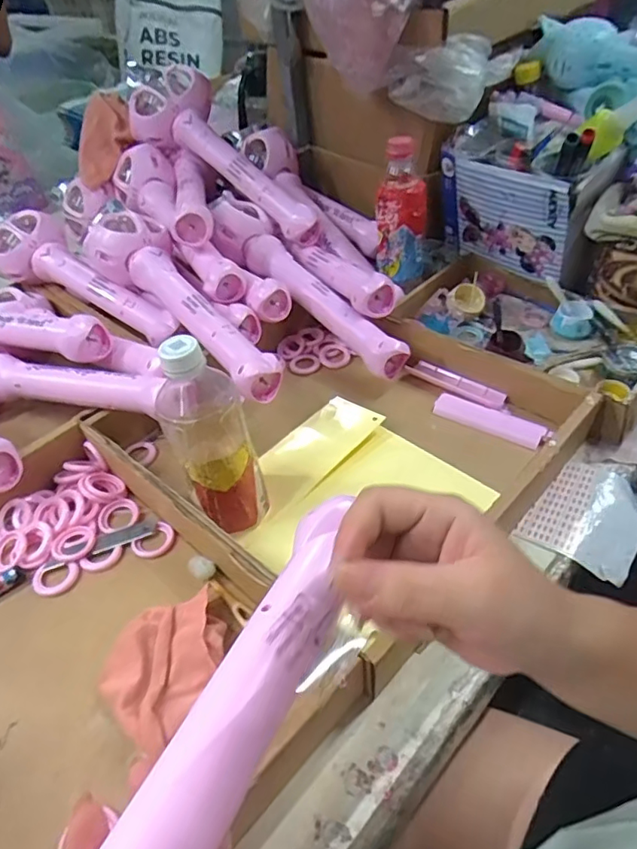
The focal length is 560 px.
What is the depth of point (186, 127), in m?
0.708
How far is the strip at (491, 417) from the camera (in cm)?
57.9
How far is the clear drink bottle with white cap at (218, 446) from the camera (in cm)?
45.9
